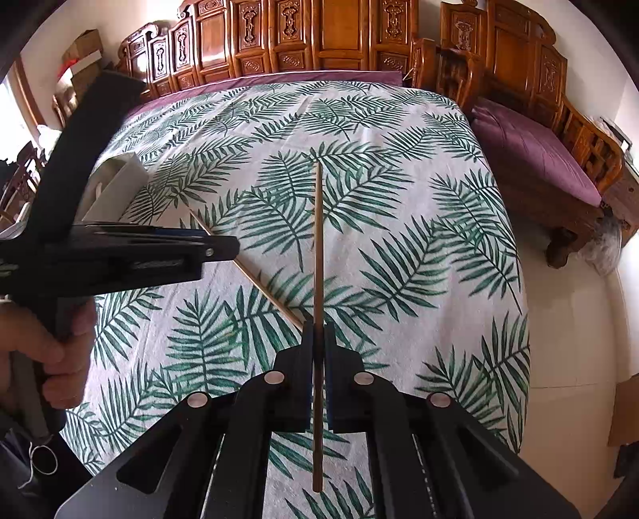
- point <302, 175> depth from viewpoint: 26.6 centimeters
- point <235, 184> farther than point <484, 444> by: 22.7 centimeters
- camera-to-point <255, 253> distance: 21.5 centimeters
